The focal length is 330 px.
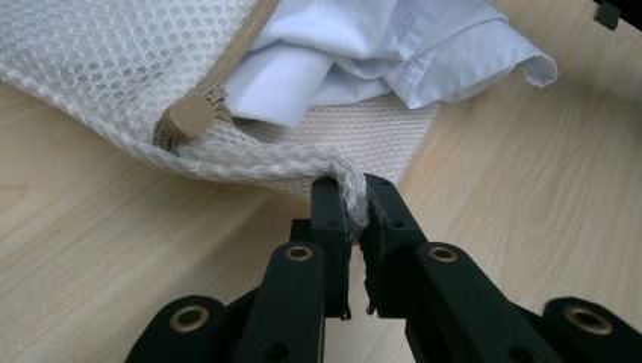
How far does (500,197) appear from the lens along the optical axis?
17.0 centimetres

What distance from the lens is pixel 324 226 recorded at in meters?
0.08

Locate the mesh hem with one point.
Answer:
(353,198)

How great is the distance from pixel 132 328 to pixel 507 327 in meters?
0.11

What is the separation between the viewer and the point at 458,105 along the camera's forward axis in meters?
0.20

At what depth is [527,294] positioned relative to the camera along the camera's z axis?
14.6 cm

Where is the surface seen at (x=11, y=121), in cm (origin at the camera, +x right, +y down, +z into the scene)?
(-12.0, -2.3, 12.6)

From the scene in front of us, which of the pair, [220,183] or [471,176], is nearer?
[220,183]

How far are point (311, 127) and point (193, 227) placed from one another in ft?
0.20

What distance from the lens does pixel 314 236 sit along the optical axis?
7.6 cm

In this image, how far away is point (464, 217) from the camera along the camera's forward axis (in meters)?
0.16

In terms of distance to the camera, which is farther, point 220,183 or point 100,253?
point 220,183

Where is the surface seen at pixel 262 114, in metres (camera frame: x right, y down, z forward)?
(-0.019, -0.022, 0.108)

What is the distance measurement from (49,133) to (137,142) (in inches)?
2.84

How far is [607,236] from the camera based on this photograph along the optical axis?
175mm

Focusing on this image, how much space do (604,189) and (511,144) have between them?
6.3 centimetres

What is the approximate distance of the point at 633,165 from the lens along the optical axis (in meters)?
0.21
